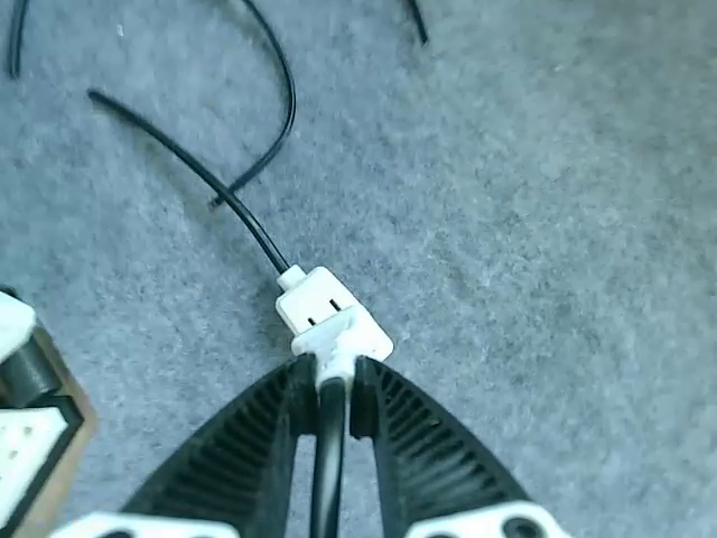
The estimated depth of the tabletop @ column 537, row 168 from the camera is 25.1 cm.
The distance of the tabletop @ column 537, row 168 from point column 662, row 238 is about 7.1 cm.
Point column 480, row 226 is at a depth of 24.3 cm.
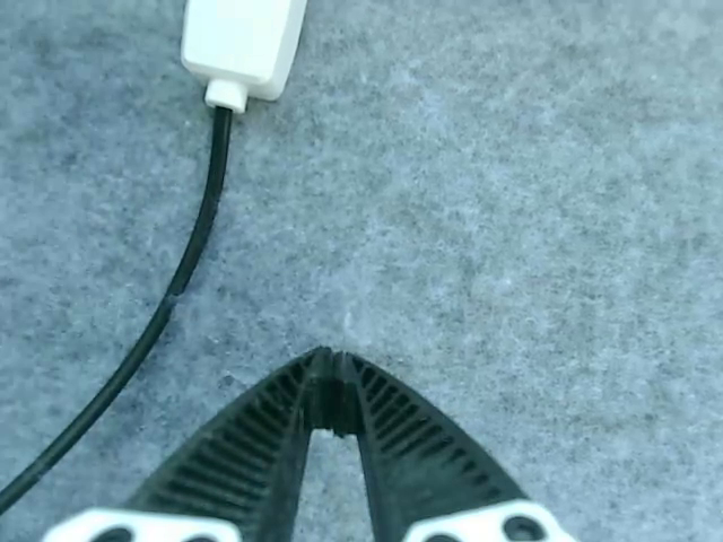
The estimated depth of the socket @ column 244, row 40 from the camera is 14.5 cm.
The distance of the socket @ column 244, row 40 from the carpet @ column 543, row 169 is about 9.7 cm.
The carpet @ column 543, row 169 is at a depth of 15.9 cm.
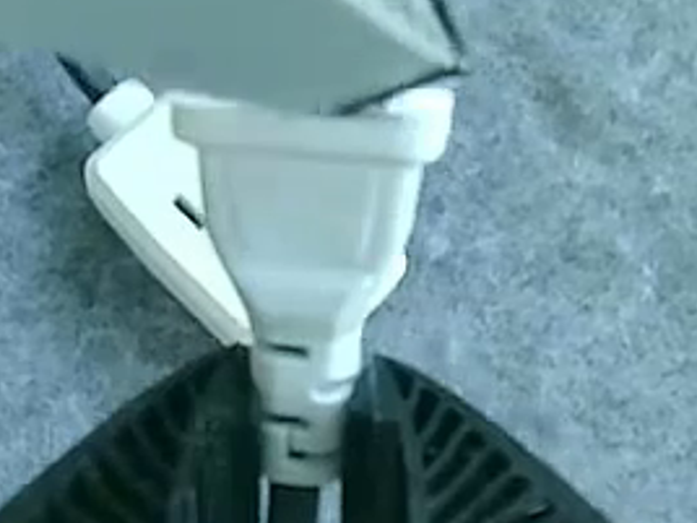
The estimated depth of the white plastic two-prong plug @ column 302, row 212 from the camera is 11.0 cm.
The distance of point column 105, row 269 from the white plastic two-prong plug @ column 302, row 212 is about 10.0 cm.
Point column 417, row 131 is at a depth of 10.7 cm.
